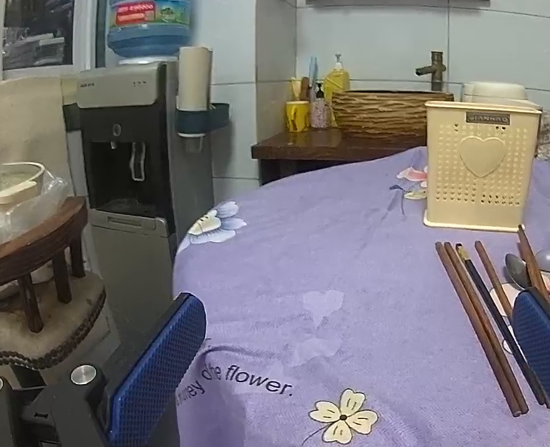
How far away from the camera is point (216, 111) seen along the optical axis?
1.015 meters

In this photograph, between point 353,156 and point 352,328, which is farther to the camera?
point 353,156

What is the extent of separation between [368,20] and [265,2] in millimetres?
441

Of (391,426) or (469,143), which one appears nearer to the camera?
(391,426)

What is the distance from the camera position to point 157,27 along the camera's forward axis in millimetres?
920

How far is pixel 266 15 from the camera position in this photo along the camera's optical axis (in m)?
1.089

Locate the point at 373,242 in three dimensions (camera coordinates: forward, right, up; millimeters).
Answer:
(425, 111, -23)

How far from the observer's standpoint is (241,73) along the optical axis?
110.1cm

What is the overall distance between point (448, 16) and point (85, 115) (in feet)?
4.244

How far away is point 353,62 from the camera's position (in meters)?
1.347

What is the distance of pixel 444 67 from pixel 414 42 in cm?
16.0

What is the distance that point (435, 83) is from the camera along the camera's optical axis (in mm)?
1197

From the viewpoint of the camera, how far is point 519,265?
0.314m

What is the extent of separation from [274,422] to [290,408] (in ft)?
0.048

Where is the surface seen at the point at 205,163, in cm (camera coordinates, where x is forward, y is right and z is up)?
(119.4, -22.4, 18.4)

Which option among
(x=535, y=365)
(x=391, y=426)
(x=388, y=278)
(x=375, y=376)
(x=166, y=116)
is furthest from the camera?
(x=166, y=116)

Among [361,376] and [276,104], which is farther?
[276,104]

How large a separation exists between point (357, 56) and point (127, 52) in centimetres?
84.8

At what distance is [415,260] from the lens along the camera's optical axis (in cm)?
37.9

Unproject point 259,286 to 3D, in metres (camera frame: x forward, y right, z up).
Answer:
(0.359, -0.016, -0.059)

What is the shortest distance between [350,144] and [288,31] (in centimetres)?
57.8

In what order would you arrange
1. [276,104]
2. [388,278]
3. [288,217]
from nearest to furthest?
1. [388,278]
2. [288,217]
3. [276,104]

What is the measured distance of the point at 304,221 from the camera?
50.3 cm
